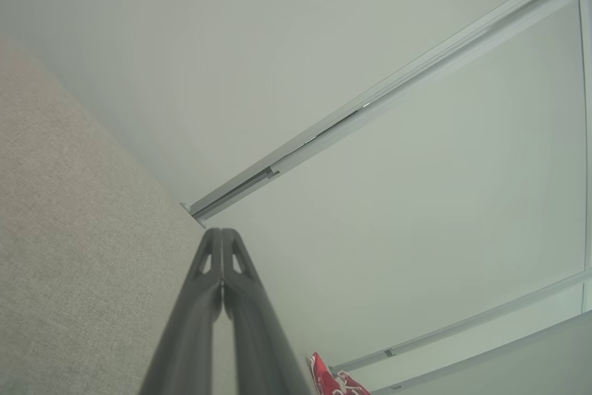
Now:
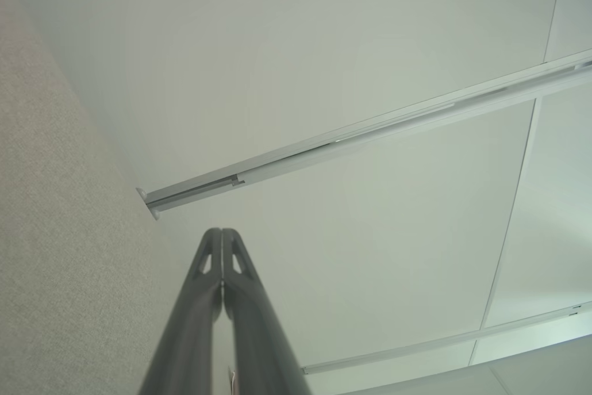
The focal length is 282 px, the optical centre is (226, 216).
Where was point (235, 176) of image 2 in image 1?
[269, 169]
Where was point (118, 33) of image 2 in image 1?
[131, 67]
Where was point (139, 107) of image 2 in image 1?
[165, 128]
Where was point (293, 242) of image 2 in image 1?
[345, 219]
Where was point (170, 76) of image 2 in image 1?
[186, 92]
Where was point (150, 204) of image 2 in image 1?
[195, 215]
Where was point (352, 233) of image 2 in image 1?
[407, 195]
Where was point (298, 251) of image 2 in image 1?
[353, 228]
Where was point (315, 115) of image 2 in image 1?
[335, 86]
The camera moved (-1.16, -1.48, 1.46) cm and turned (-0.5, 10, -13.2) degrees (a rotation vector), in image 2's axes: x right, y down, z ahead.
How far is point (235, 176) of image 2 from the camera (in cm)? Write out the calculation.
Same point in image 1: (269, 169)
Lens distortion: small
Without the rotation = (269, 169) rotated by (0.5, -10, 13.2) degrees = (230, 172)
Parallax in x = 230 - 235 = -5 px, too small to triangulate
Depth by eye ~ 75.2 cm
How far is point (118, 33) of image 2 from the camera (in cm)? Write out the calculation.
Same point in image 1: (131, 67)
Lens distortion: small
Without the rotation = (131, 67) rotated by (0.5, -10, 13.2) degrees = (113, 29)
Parallax in x = 113 - 118 = -5 px, too small to triangulate
Depth by eye ~ 54.8 cm
